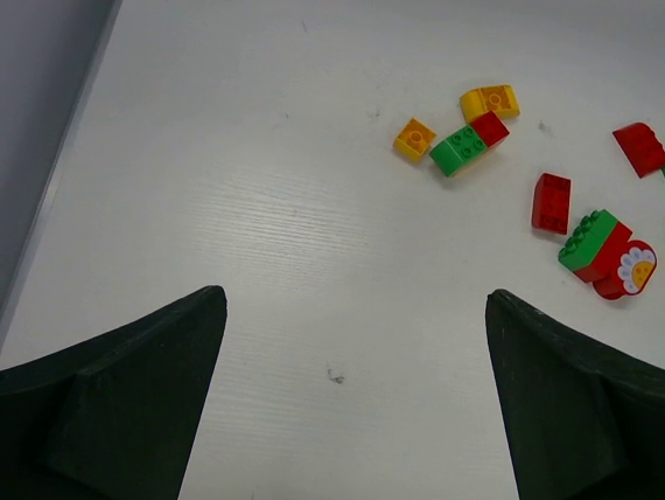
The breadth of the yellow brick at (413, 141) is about 3.4 centimeters.
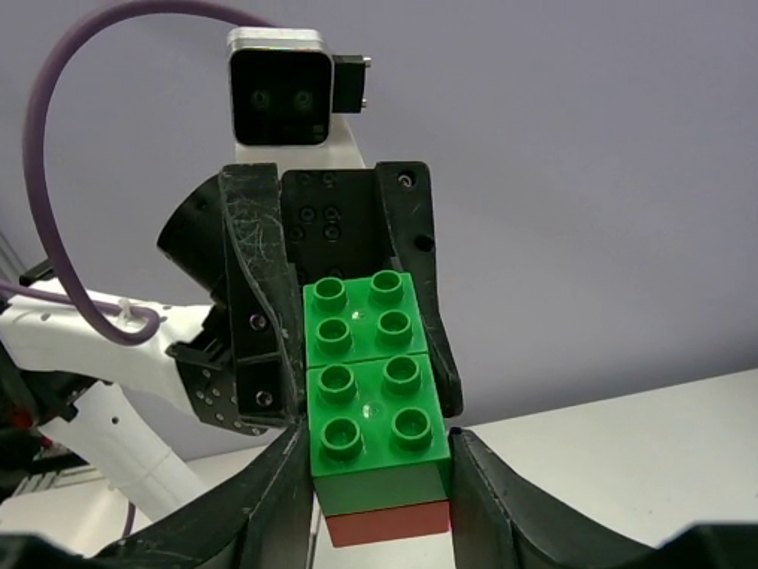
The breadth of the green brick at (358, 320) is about 3.1 centimeters.
